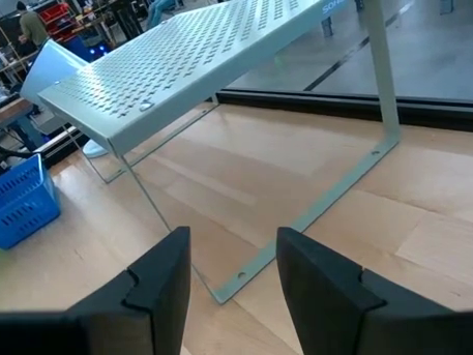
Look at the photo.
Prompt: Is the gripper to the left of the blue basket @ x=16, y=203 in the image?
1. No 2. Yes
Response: 1

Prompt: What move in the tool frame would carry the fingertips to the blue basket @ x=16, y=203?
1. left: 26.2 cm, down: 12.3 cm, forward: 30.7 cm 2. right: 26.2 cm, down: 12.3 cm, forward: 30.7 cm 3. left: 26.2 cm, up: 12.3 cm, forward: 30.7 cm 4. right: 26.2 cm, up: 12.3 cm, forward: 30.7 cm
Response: 1

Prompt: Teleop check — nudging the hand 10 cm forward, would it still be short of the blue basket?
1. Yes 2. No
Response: 1

